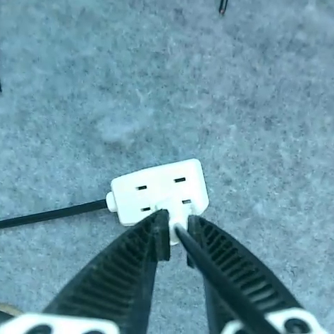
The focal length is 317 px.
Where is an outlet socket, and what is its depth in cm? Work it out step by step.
Location: (158, 188)
Edge pixels: (107, 203), (206, 184)
Apparent size = √((206 - 107)² + (203 - 184)²) = 101 px
Physical size ≈ 5.8 cm
Distance = focal length × physical size / apparent size = 317 × 5.8 / 101 = 18.2 cm
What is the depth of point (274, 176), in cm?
17.8
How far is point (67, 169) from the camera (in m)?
0.194
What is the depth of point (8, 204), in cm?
20.2
